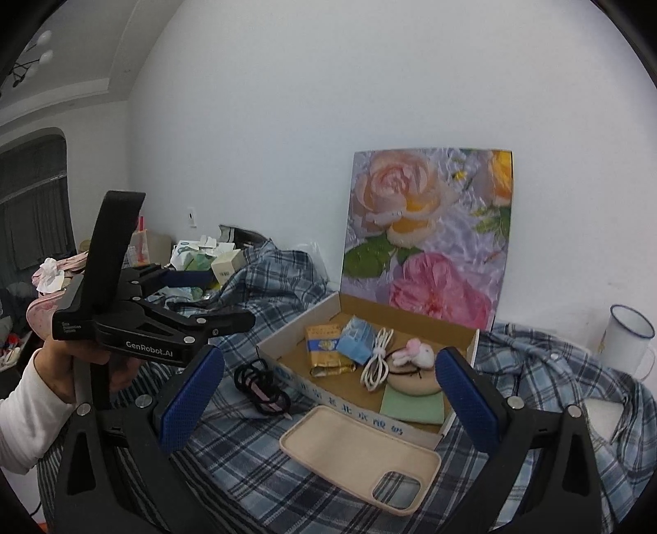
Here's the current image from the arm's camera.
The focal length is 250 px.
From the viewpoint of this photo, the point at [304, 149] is 53.4 cm away.
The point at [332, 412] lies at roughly 24.1 cm from the camera.
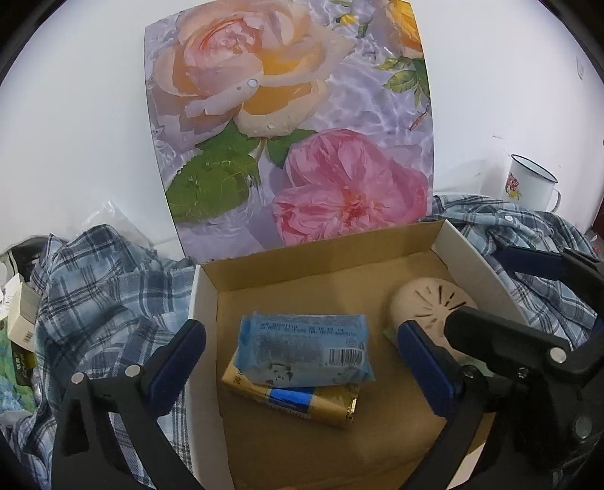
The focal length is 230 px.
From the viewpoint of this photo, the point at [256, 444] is 11.1 cm away.
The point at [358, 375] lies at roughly 11.3 cm from the camera.
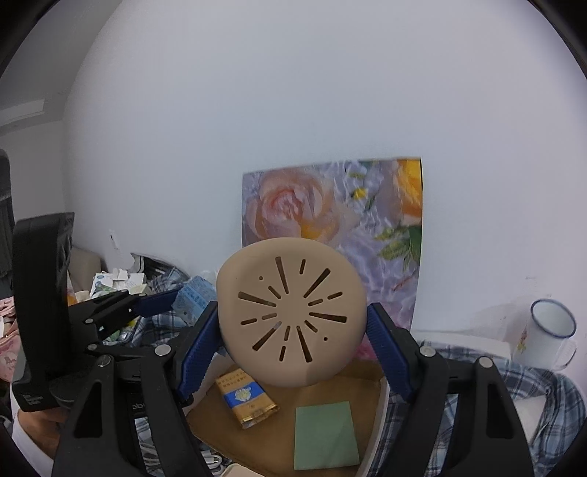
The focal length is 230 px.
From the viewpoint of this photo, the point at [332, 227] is 31.5 cm away.
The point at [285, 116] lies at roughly 33.0 cm from the camera.
